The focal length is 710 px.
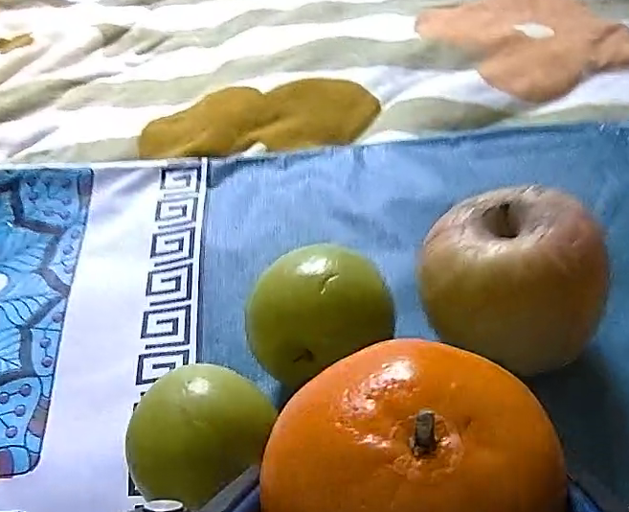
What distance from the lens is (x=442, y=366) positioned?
0.406 feet

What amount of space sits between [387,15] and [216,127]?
0.300 metres

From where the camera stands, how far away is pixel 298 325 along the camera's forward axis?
0.816 ft

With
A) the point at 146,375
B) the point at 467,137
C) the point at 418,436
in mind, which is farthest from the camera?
the point at 467,137

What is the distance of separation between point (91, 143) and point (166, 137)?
0.093 meters

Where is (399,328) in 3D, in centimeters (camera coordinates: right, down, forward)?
(3.5, 3.0, 29.4)

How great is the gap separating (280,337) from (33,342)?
13.0 centimetres

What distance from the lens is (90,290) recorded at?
12.87 inches

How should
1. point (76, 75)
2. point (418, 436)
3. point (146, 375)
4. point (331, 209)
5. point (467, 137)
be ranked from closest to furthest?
point (418, 436)
point (146, 375)
point (331, 209)
point (467, 137)
point (76, 75)

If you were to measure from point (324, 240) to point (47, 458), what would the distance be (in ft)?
0.527

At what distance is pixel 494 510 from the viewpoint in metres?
0.107

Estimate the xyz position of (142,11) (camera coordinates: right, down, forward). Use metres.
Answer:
(-0.267, -0.370, 1.019)

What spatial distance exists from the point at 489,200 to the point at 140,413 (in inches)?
5.80

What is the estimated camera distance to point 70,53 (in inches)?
36.65

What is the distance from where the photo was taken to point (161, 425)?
0.216 meters

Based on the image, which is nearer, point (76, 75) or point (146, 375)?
point (146, 375)

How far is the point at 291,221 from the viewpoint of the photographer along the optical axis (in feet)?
1.151

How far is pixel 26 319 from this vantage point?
317mm

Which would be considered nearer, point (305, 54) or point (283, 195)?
point (283, 195)

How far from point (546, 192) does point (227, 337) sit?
0.469 feet

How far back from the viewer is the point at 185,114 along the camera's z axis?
2.602ft

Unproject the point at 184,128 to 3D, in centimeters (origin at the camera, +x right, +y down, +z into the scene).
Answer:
(-14.5, -14.1, 77.4)
